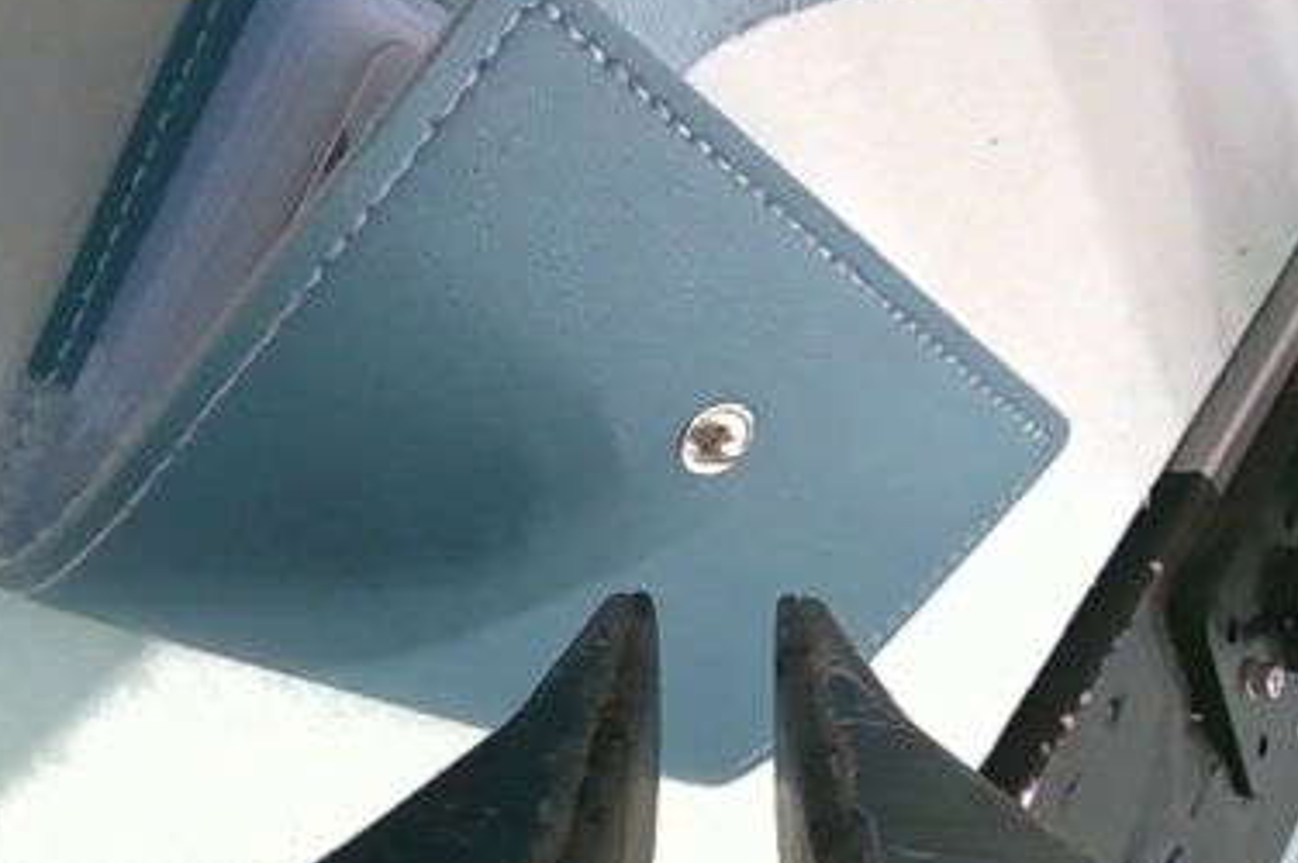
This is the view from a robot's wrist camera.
Could you tell me the width of the blue card holder?
A) 0.067 m
B) 0.032 m
A

What's the physical length of the blue card holder?
A) 0.051 m
B) 0.105 m
B

